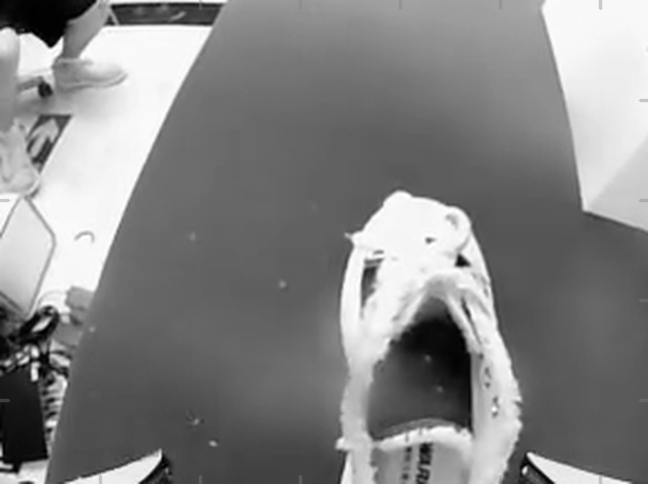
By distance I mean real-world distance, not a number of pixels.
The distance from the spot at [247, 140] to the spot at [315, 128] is 6 centimetres.
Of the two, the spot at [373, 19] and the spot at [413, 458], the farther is the spot at [373, 19].
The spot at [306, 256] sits 34 centimetres from the camera.
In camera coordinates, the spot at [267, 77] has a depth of 43 centimetres.
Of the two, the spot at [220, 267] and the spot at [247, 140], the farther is the spot at [247, 140].
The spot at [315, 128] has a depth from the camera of 40 centimetres.
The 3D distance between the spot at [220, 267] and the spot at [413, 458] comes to 18 centimetres.
